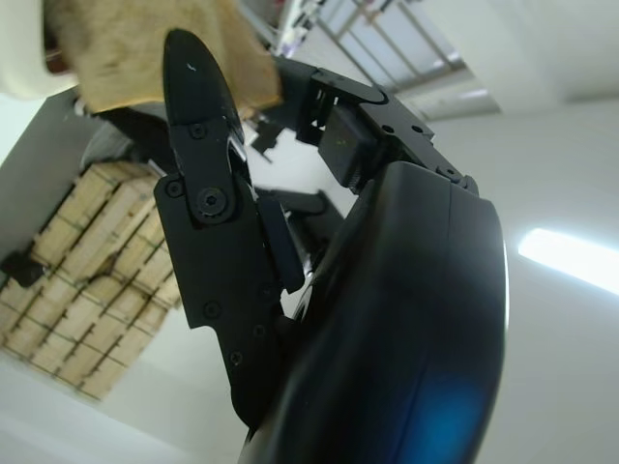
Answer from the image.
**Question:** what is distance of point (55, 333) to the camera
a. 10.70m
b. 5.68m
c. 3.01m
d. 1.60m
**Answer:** c.

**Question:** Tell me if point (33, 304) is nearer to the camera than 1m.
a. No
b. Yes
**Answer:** a.

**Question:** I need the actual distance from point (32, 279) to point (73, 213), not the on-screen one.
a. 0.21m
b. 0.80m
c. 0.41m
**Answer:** b.

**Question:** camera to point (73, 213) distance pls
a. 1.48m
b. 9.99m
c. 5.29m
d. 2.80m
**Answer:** d.

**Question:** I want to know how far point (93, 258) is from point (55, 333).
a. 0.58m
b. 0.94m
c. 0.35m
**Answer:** b.

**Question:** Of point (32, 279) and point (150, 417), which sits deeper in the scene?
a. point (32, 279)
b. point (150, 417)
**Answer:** b.

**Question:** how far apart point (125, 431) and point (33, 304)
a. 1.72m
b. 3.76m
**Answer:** a.

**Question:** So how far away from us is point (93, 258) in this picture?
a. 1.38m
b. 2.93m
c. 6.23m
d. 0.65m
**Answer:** b.

